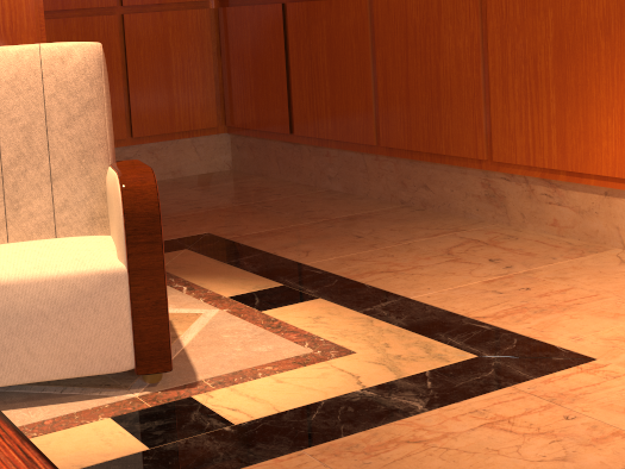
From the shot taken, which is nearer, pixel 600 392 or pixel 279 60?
pixel 600 392

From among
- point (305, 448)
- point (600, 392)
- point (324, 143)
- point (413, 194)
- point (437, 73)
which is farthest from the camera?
point (324, 143)

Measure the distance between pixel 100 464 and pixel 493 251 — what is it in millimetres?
2248

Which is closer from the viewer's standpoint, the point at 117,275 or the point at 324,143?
the point at 117,275

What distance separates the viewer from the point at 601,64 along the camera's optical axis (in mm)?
4113

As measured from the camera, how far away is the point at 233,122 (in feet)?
21.6

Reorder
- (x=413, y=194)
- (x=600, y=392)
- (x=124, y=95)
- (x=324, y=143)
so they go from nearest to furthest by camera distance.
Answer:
(x=600, y=392)
(x=413, y=194)
(x=324, y=143)
(x=124, y=95)

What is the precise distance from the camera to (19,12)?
12.0 ft

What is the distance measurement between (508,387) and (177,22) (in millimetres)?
4104

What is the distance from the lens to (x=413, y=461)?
2.46 m

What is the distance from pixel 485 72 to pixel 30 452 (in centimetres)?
372

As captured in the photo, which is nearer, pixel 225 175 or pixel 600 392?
pixel 600 392

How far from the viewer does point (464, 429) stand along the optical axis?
8.62 ft

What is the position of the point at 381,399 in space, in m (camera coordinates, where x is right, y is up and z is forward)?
(0.18, -0.42, 2.83)

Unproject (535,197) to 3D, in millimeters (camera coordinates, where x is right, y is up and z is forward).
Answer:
(943, 166, 4609)

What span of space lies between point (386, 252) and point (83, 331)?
1.78m

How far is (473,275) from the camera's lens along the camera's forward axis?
3.99m

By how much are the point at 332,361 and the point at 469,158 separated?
1978 mm

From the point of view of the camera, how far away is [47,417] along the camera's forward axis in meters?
2.79

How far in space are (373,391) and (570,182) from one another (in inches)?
74.2

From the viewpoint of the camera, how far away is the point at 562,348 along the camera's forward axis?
3.17 metres

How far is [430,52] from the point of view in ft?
16.1

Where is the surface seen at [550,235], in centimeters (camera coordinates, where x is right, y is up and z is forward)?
(99, 0, 456)
